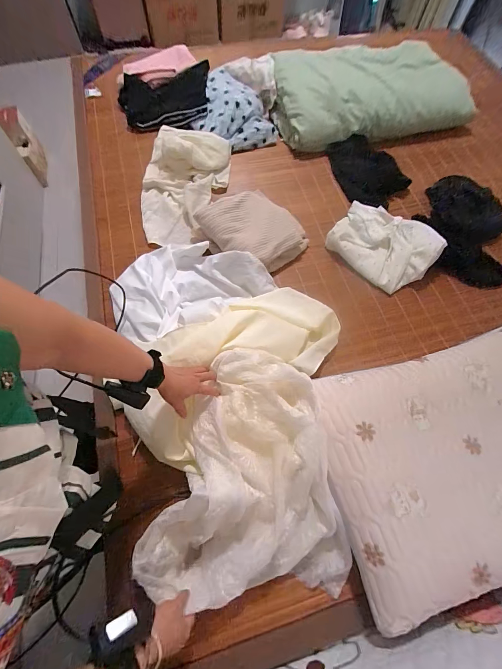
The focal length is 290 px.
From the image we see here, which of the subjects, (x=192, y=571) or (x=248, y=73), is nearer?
(x=192, y=571)

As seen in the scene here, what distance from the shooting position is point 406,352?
2.401 ft

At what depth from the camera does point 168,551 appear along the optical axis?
51.4 cm

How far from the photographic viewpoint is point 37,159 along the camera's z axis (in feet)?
4.841

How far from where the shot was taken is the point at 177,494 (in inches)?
23.36

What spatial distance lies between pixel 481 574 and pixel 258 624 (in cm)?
37.5

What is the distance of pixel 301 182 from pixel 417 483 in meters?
0.891

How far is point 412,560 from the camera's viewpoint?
470mm

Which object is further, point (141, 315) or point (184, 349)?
point (141, 315)

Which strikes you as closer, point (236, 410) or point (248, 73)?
point (236, 410)

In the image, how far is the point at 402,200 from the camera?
3.151 ft

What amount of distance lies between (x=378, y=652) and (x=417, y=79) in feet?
5.281

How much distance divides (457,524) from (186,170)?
1.084 metres

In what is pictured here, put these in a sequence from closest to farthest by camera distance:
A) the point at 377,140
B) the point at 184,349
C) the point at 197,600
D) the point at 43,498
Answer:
1. the point at 43,498
2. the point at 197,600
3. the point at 184,349
4. the point at 377,140

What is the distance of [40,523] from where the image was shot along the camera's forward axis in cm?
19.3

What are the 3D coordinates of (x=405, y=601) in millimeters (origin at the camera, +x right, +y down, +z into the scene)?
(236, 410, 450)

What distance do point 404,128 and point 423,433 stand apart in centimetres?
108.5

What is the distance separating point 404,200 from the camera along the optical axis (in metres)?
0.961

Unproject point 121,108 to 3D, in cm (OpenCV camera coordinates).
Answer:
(-48.7, -85.2, 110.4)

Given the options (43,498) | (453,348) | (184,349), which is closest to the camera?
(43,498)

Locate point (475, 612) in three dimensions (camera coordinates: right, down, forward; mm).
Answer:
(374, 462, 488)

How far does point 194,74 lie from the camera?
1.116m

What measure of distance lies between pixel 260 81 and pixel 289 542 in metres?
1.455
